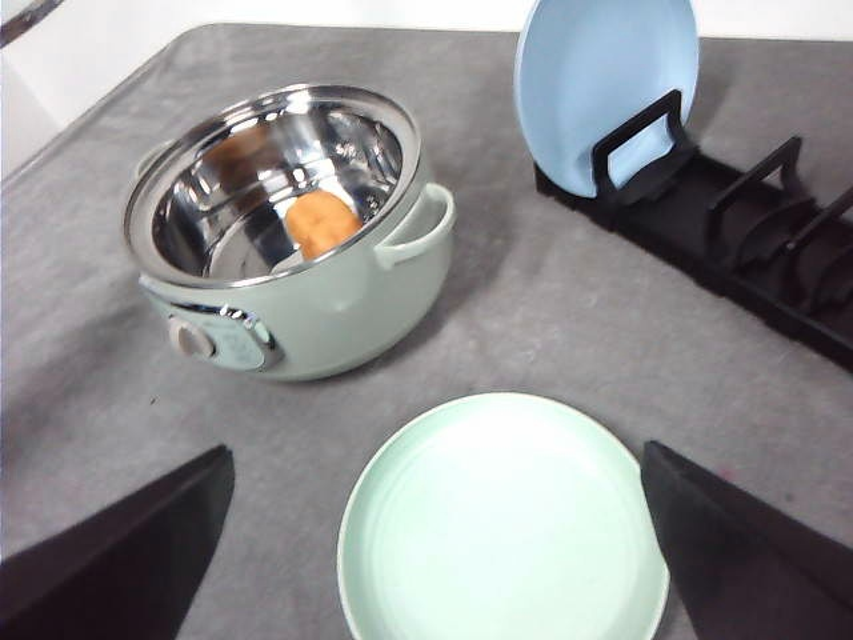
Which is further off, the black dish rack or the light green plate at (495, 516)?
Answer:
That would be the black dish rack.
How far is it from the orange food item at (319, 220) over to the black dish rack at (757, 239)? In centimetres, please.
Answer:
Around 34.5 cm, point to point.
